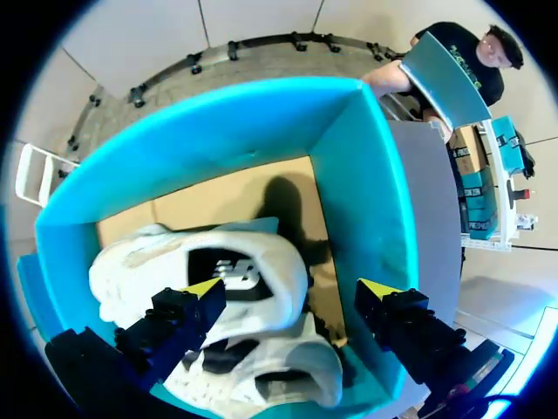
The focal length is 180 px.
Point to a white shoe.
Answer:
(237, 276)

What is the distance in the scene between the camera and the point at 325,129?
14.6cm

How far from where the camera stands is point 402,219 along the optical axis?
8.9 centimetres

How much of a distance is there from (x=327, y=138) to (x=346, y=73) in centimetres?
145.6

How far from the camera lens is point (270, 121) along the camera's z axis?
0.11 m

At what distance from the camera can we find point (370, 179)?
0.360 feet

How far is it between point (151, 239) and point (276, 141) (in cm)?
18.0

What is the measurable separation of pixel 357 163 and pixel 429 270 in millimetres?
283

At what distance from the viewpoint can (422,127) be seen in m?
0.26

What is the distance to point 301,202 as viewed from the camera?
0.22 m

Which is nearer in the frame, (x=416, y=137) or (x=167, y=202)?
(x=167, y=202)

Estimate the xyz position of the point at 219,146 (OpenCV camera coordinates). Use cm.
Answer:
(-5.4, -5.2, 12.5)

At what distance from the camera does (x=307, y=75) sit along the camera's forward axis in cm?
103.6

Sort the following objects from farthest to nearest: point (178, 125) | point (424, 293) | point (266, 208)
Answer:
point (424, 293)
point (266, 208)
point (178, 125)

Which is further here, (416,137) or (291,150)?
(416,137)

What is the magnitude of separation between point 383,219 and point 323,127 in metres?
0.09

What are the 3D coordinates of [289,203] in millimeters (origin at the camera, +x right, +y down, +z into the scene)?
(-2, -13, 214)

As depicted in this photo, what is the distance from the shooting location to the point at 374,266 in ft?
0.43
